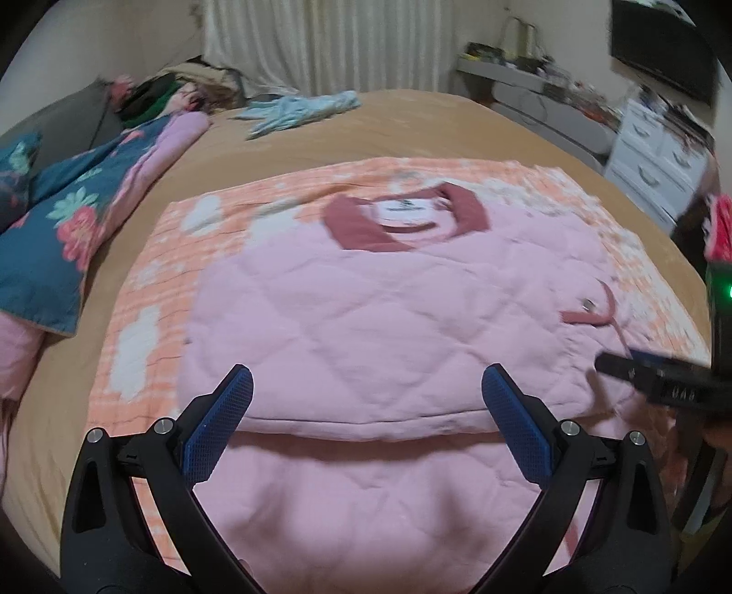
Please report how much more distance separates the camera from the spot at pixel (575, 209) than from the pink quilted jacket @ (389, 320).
roughly 21.3 cm
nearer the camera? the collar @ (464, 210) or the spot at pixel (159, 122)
the collar @ (464, 210)
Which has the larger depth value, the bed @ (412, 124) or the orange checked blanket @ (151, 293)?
the bed
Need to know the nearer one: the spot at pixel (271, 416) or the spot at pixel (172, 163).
the spot at pixel (271, 416)
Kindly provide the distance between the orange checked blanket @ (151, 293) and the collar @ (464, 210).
roughly 47.9 cm
